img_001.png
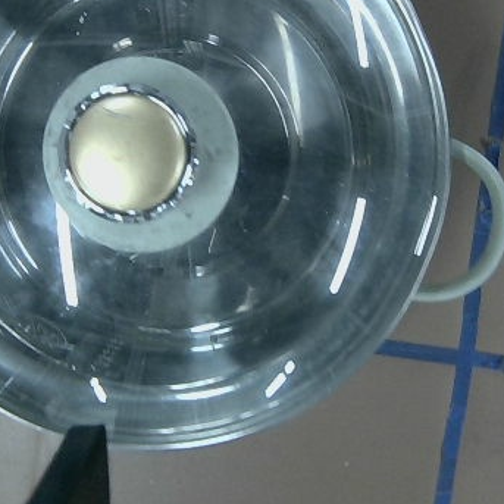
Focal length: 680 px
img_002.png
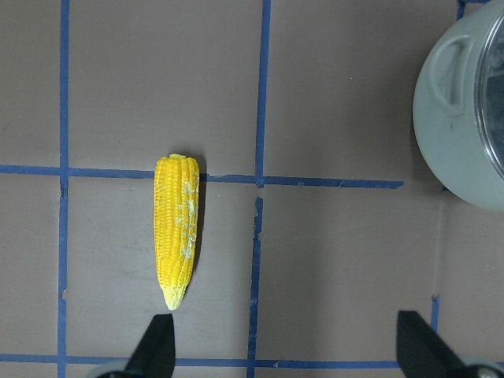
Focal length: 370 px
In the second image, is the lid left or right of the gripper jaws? right
